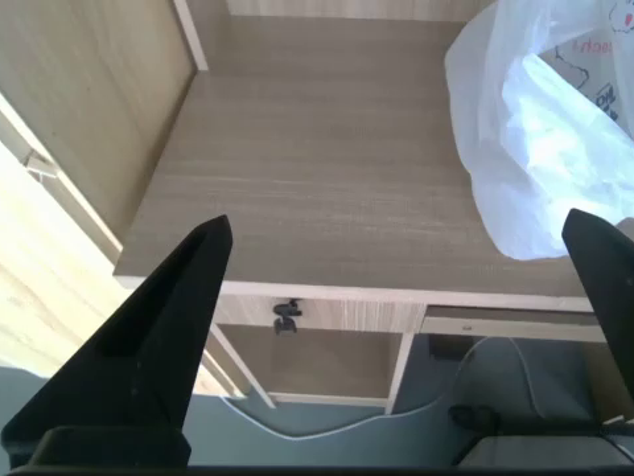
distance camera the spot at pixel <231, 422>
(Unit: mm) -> 1054 millimeters.
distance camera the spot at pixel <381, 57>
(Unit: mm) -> 637 millimeters.
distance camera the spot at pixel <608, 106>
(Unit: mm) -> 447 millimeters.
